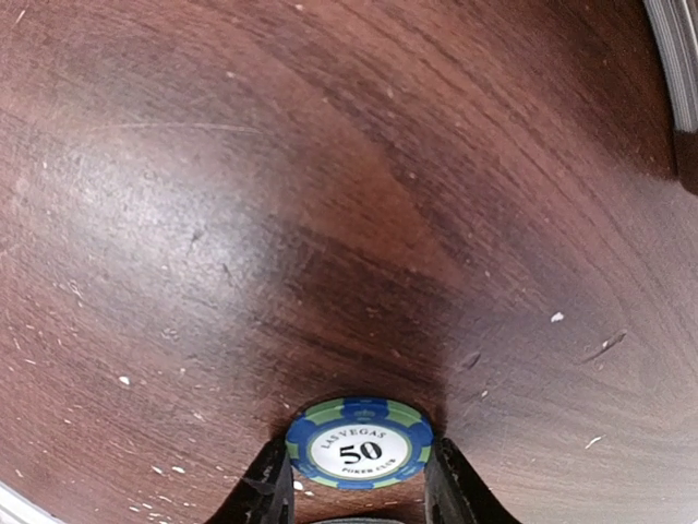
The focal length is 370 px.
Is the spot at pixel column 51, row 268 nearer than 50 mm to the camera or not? no
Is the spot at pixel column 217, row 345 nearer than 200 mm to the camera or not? yes
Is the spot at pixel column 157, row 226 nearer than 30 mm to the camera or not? no
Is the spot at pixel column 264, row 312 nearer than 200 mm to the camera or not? yes
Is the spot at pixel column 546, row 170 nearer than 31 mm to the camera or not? no
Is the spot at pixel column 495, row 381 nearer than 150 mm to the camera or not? yes
